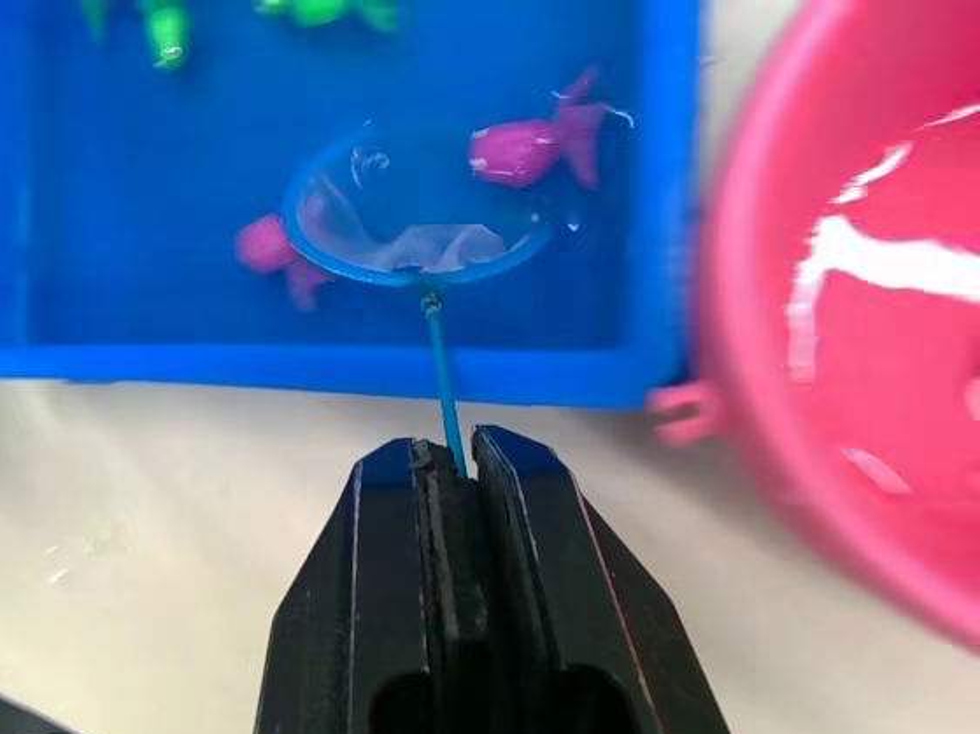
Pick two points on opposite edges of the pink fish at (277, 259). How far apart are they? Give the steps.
Actual size ≈ 3.1 cm
Opposite edges: (247, 226), (314, 300)
Apparent size = √((314 - 247)² + (300 - 226)²) = 100 px
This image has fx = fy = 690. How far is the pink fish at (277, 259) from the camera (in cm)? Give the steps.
Depth = focal length · actual size / apparent size = 690 · 3.1 / 100 = 21.4 cm
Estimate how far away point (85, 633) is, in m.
0.304
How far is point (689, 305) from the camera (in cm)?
12.0
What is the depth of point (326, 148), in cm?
20.1
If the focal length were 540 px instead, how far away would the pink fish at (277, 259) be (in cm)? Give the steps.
Depth = focal length · actual size / apparent size = 540 · 3.1 / 100 = 16.7 cm
